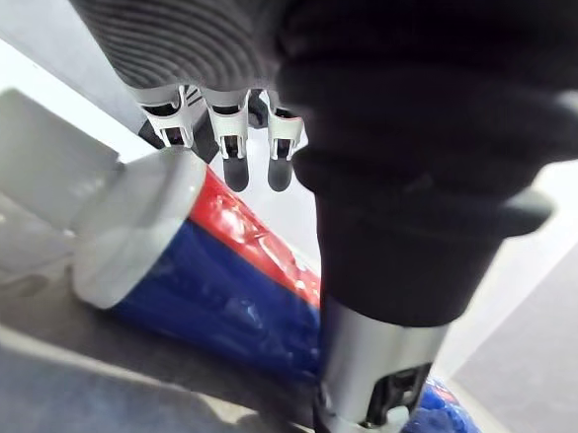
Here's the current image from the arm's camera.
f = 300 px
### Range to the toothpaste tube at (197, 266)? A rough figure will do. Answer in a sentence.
The camera is 75 millimetres from the toothpaste tube at (197, 266).

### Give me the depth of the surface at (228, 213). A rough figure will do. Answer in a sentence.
Its depth is about 82 millimetres.

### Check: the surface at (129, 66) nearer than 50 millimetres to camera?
Nope

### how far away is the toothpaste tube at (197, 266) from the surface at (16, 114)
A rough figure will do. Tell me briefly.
Best guess: 51 millimetres.

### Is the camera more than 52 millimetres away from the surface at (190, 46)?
Yep

